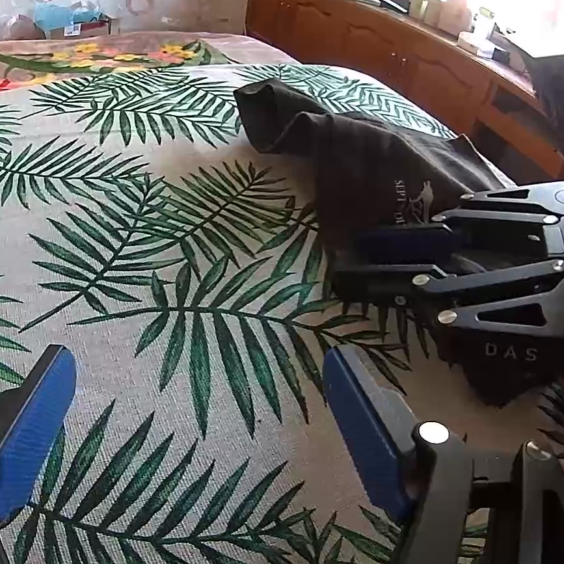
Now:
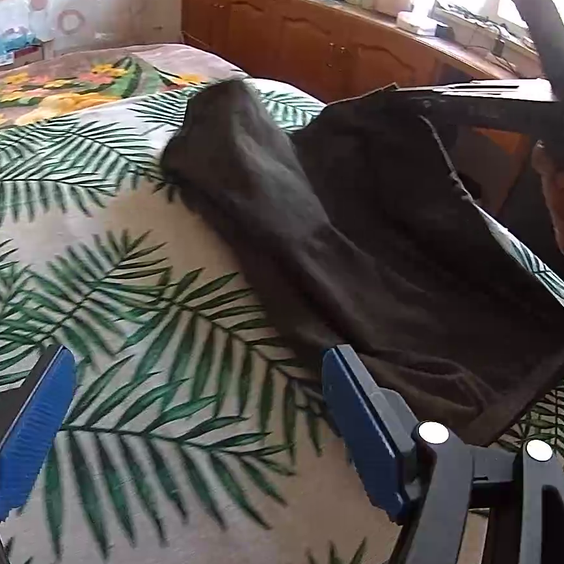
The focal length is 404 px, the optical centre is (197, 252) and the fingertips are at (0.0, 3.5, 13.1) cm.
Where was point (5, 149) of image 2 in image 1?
[120, 87]
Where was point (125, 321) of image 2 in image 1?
[260, 230]
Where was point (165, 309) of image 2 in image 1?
[294, 226]
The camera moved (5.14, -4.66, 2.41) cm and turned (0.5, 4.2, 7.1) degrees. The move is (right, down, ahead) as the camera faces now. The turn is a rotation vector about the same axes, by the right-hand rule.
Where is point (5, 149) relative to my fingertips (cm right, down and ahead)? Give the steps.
In image 1: (120, 87)
Lens distortion: too large to triangulate
Depth ≈ 30.4 cm
Right of the camera ≈ -16.1 cm
Down from the camera ≈ -8.6 cm
From the fingertips = (right, down, depth) - fingertips = (-16.1, -8.6, 30.4) - (0.0, 3.5, 13.1) = (-16.1, -12.1, 17.3) cm
Between the fingers? no
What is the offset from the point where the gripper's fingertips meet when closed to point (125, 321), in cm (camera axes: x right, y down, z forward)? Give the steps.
In image 1: (260, 230)
Lens distortion: small
Corrected for the turn = (260, 230) rotated by (-0.5, -4.2, -7.1) degrees = (227, 228)
Shift in x = 227 - 125 = 102 px
Pixels from centre = 227 - 197 = 30 px
Depth = (focal length · move right - pixels from centre · move ahead) / shift = (404 · 5.14 - 30 · 2.41) / 102 = (2076.56 - 72.3) / 102 = 2004.26 / 102 = 19.6 cm
Right of the camera = (x - centre x) · depth / focal length = (125 - 197) · 19.6 / 404 = -3.5 cm
Down from the camera = (y - centre y) · depth / focal length = (321 - 252) · 19.6 / 404 = 3.3 cm
From the fingertips = (right, down, depth) - fingertips = (-3.5, 3.3, 19.6) - (0.0, 3.5, 13.1) = (-3.5, -0.2, 6.5) cm
Between the fingers? no
